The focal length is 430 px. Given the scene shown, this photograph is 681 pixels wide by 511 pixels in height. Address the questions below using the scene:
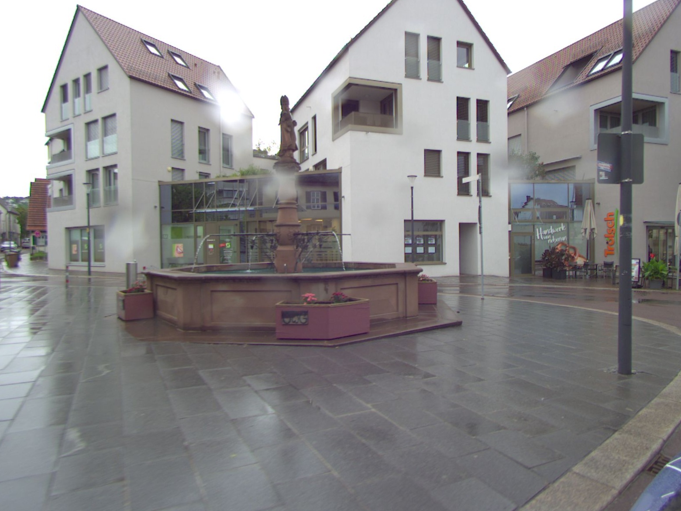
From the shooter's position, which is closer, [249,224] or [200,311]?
[200,311]

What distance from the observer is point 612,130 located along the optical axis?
531cm

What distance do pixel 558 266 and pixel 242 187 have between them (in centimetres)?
1776

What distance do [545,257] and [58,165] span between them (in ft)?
104

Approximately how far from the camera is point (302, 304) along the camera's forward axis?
21.6 ft

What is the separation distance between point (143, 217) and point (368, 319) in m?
21.2

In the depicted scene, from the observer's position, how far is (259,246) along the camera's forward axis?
9.51 meters

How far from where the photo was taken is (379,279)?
8.00m

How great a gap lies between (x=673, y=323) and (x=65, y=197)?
108 ft

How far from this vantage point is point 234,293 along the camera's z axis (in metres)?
7.37

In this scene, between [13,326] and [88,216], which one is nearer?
[13,326]

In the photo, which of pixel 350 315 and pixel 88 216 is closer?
pixel 350 315

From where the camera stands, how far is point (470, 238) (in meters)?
24.9

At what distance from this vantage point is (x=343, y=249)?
22.4 meters

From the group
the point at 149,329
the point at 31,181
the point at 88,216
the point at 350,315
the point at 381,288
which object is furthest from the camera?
the point at 31,181

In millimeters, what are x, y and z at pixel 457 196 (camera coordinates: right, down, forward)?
(6347, -3064, 23592)

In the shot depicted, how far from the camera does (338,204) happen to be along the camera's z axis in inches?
890

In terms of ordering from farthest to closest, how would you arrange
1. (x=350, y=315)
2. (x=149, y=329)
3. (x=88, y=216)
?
(x=88, y=216), (x=149, y=329), (x=350, y=315)

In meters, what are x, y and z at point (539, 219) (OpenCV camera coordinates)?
(11.39, -1.95, 25.08)

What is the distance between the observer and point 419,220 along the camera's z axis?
22994mm

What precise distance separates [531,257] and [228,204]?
18482 millimetres

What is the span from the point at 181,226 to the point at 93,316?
2042 cm

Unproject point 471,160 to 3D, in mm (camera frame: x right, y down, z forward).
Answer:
(7232, -5052, 23976)
